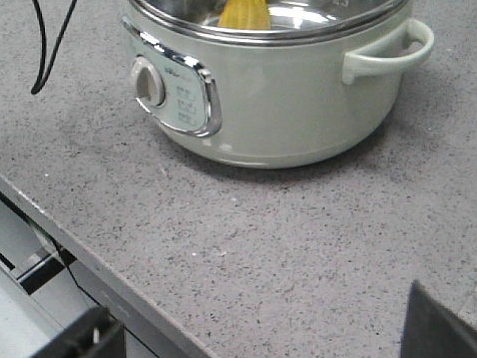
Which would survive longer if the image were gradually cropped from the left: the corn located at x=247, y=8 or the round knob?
the corn

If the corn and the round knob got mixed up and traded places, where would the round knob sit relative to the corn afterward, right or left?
right

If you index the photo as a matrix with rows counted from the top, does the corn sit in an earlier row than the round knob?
yes

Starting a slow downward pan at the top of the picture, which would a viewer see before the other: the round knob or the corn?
the corn

